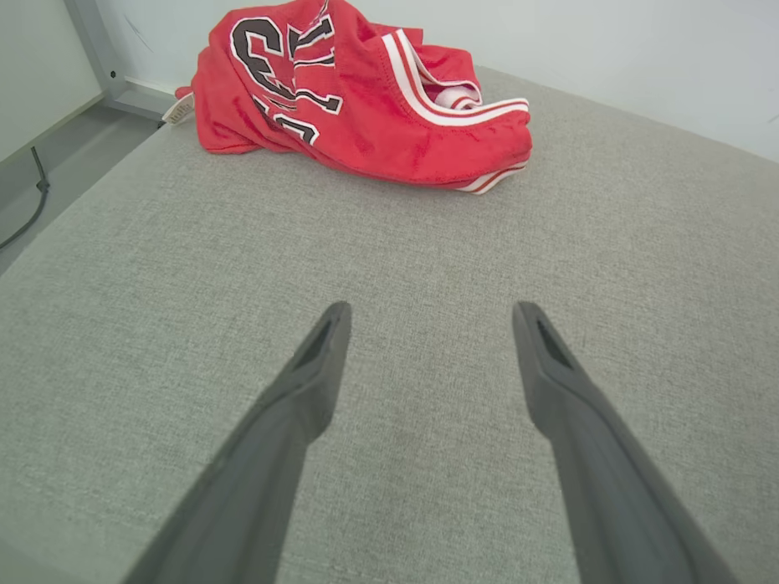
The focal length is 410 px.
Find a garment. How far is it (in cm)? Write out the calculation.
Position in the image: (325, 84)
Endpoints: (343, 170), (367, 21)
Span in pixels = sqrt((367 - 343)**2 + (170 - 21)**2) = 151 px
Actual span ~ 9.0 cm
Depth = focal length * actual span / span in pixels = 410 * 9.0 / 151 = 24.4 cm
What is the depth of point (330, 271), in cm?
23.3
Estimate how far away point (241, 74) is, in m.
0.28
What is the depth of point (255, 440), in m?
0.07
